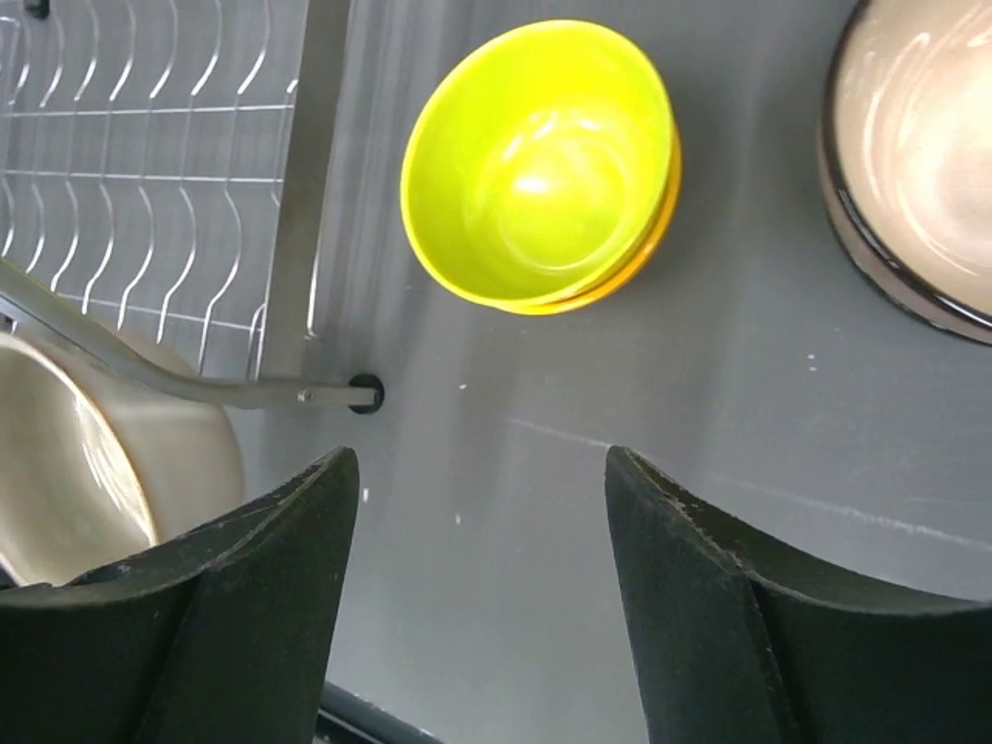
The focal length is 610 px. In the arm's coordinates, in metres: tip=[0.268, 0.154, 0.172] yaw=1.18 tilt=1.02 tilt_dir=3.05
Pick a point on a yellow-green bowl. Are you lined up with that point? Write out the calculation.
Yellow-green bowl: pixel (535, 163)
Spot straight below the gripper: (624, 444)
Error right in the picture: about -0.032 m
Error up in the picture: about 0.131 m
Picture right, in the arm's axes = (cos(yaw), sin(yaw)) = (cos(1.18), sin(1.18)) = (0.381, 0.925)
Picture up, in the arm's axes = (-sin(yaw), cos(yaw)) = (-0.925, 0.381)
Move = error right * picture right + error up * picture up = -0.032 * (0.381, 0.925) + 0.131 * (-0.925, 0.381) = (-0.133, 0.020) m
Goal = tip + move = (0.268, 0.154) + (-0.133, 0.020) = (0.135, 0.174) m
Length of the move = sqrt((-0.133)^2 + 0.020^2) = 0.134 m
Lined up (within 0.02 m)? 0.134 >= 0.02, so no
